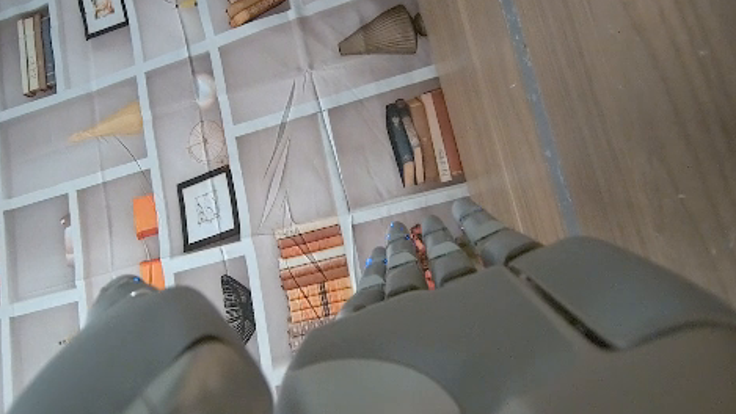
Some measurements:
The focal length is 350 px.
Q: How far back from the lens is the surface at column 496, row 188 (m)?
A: 0.387 meters
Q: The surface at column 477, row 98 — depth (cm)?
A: 37.6 centimeters
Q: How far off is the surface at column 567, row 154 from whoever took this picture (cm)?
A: 22.8 centimeters
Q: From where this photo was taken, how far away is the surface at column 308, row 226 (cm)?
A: 52.7 centimeters
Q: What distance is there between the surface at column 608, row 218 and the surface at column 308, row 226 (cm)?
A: 39.6 centimeters
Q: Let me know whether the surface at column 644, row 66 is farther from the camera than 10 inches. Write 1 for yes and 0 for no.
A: 0
